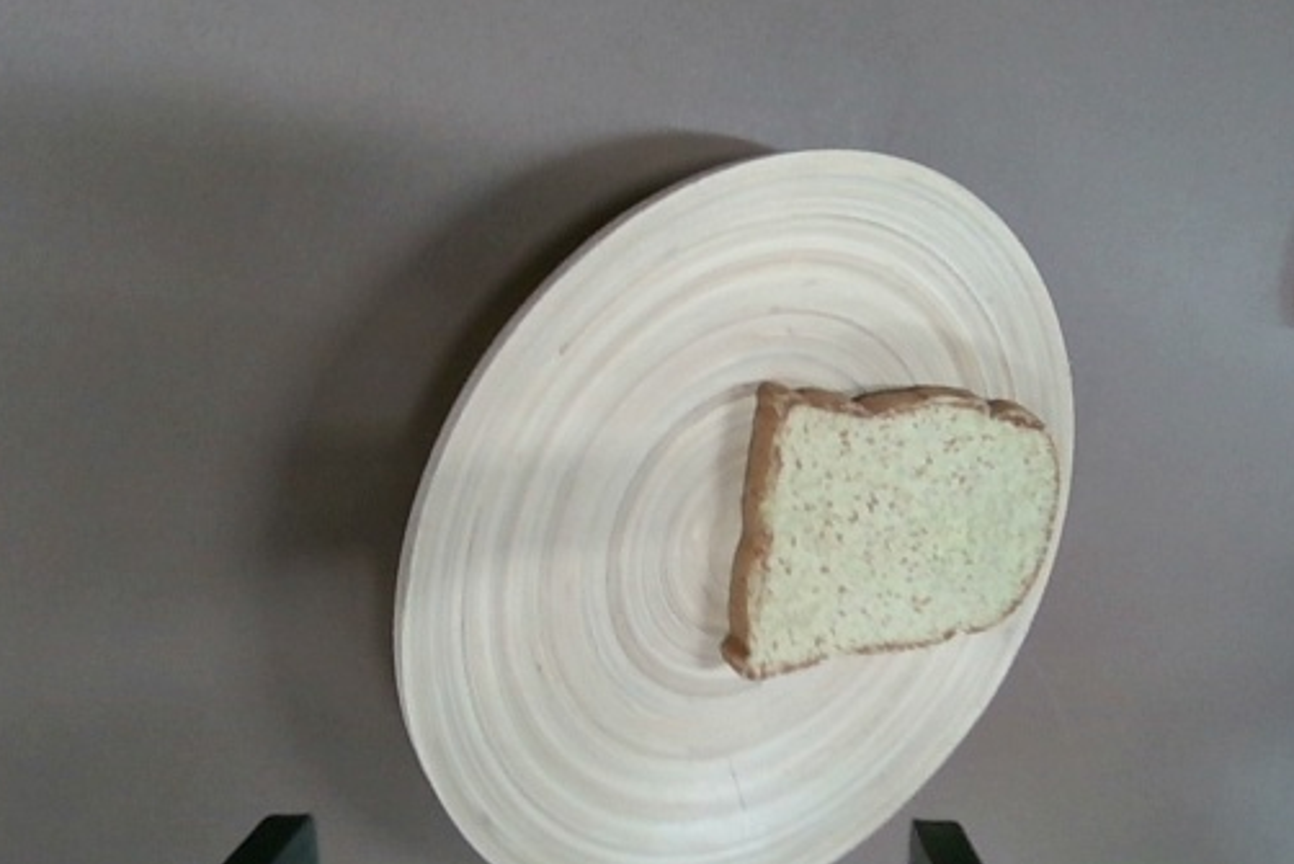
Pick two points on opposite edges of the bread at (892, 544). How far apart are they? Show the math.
Physical size ≈ 11.2 cm
Edge pixels: (889, 650), (897, 387)
Size in the image = √((897 − 889)² + (650 − 387)²) = 263 px
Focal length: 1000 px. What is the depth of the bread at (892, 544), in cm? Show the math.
Distance = focal length × physical size / size in the image = 1000 × 11.2 / 263 = 42.6 cm
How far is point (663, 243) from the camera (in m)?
0.30
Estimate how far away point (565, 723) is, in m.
0.36
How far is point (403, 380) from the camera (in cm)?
31.6
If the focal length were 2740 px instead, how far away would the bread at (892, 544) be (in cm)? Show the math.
Distance = focal length × physical size / size in the image = 2740 × 11.2 / 263 = 116.7 cm
